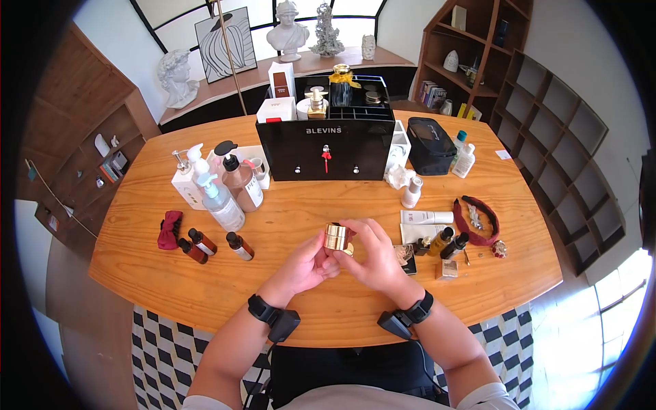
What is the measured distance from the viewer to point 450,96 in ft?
6.352

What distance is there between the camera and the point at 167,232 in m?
0.429

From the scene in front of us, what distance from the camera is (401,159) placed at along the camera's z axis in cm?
53.4

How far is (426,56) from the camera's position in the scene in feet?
5.675

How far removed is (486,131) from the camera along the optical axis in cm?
74.8

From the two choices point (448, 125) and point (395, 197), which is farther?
point (448, 125)

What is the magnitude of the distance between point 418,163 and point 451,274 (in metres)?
0.330

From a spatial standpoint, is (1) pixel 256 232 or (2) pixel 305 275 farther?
(1) pixel 256 232

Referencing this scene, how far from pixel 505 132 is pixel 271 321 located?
2.809 metres

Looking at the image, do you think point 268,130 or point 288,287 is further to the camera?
point 268,130

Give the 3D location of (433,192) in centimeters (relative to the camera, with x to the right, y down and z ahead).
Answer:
(27.4, -3.0, 54.6)

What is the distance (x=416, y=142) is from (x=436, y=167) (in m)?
0.099

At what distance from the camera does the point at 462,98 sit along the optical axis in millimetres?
1785

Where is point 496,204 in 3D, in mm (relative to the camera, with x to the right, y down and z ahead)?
(506, 2, 521)

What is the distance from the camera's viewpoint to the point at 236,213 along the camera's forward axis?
1.469 ft

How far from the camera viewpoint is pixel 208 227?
0.489 m

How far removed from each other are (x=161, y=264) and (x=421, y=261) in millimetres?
665

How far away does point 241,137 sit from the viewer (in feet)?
2.063

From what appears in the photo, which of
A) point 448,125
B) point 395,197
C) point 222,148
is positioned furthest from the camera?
point 448,125

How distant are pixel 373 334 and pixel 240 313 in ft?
0.831

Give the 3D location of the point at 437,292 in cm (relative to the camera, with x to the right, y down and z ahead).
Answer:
(22.1, 19.5, 39.2)

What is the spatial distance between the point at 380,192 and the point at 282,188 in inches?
10.35

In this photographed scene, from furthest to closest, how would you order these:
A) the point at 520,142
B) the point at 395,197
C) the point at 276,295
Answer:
the point at 520,142 > the point at 395,197 > the point at 276,295
